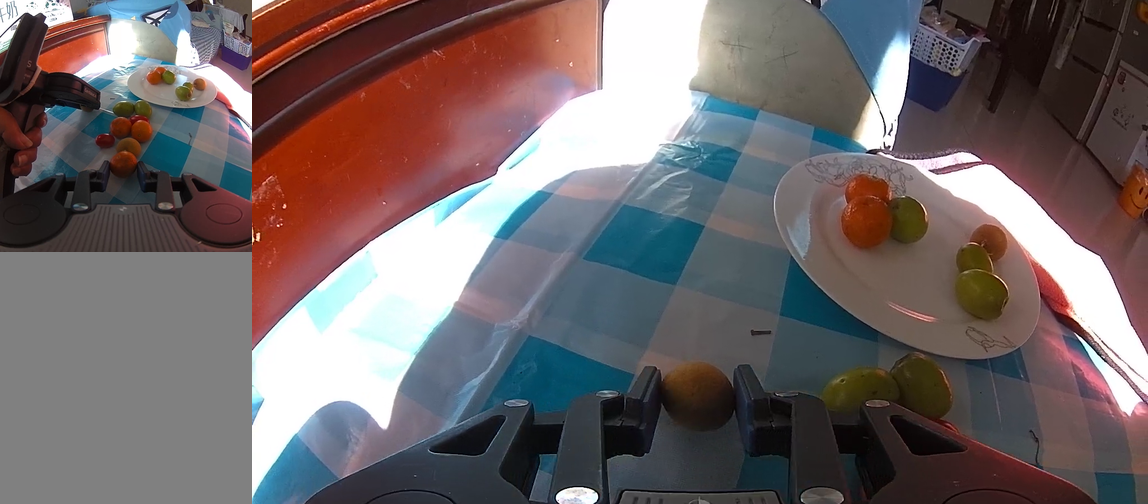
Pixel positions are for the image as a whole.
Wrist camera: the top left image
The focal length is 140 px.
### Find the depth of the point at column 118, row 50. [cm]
52.7 cm.

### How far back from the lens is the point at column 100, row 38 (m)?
0.469 m.

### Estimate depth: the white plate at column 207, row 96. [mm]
251 mm.

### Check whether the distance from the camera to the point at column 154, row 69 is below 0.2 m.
No.

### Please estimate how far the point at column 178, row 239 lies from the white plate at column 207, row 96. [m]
0.277 m.

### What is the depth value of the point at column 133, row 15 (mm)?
382 mm.

